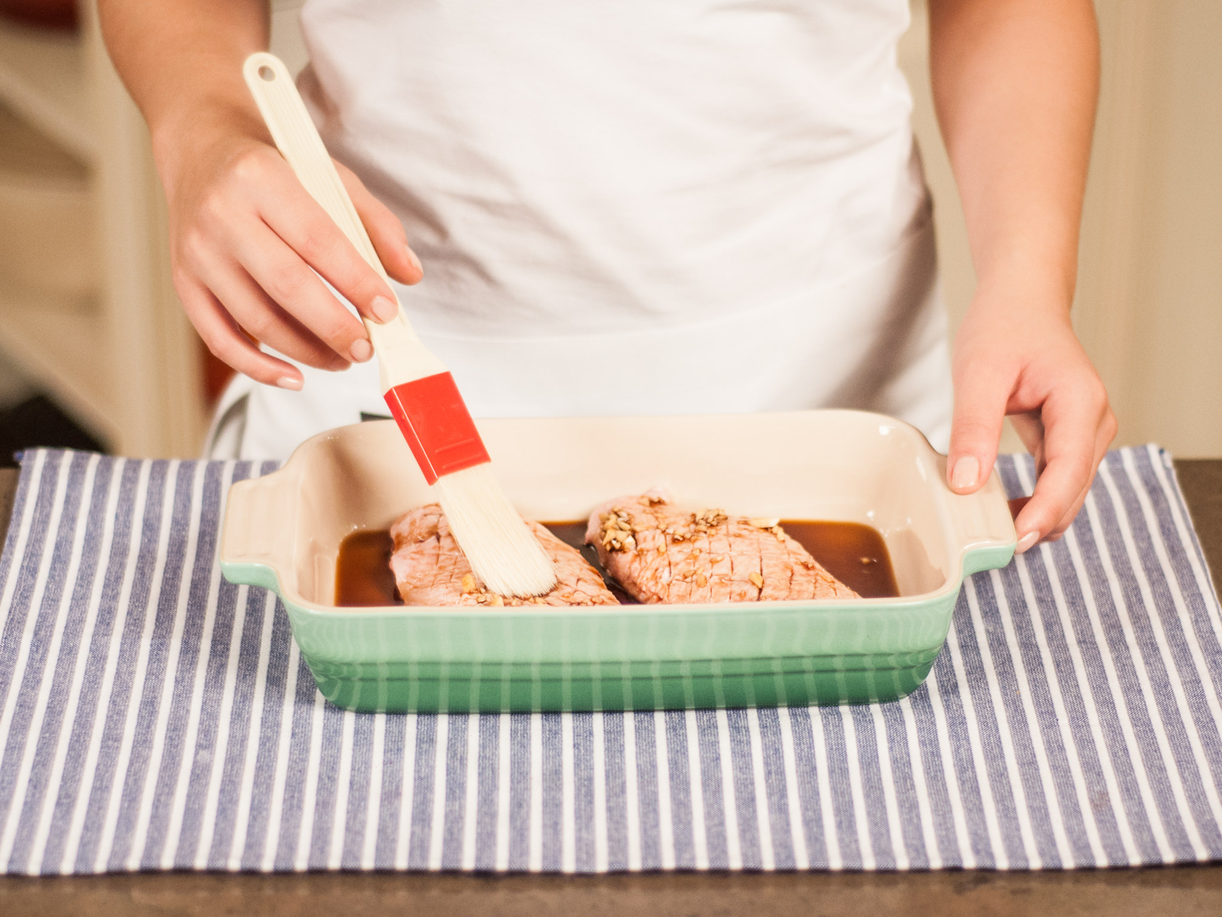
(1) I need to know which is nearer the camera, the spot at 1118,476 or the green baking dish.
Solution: the green baking dish
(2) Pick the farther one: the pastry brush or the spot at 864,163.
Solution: the spot at 864,163
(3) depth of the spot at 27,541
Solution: about 0.702 metres
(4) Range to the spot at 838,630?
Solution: about 0.589 metres
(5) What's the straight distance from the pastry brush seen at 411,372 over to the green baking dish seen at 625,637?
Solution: about 0.141 metres
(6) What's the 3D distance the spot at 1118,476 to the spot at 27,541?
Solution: about 0.489 metres
